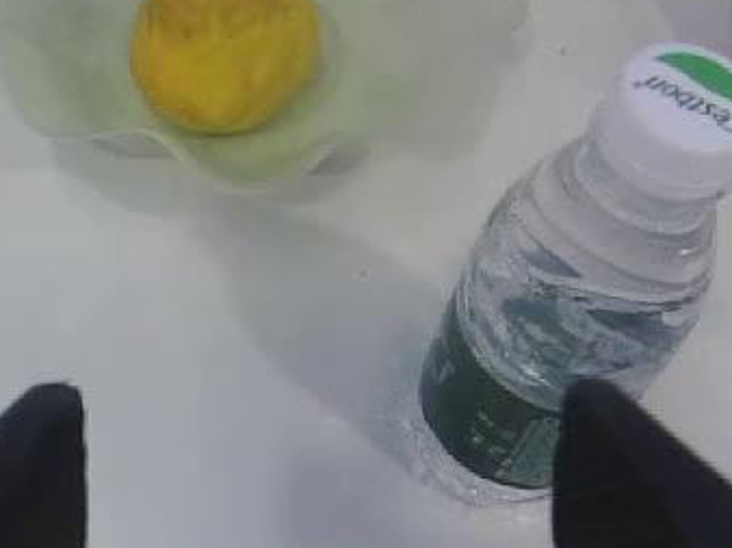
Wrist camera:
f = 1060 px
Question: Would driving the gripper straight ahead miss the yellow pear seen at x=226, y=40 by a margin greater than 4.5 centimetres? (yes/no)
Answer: No.

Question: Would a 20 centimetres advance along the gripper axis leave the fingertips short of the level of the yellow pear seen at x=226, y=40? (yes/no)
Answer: Yes.

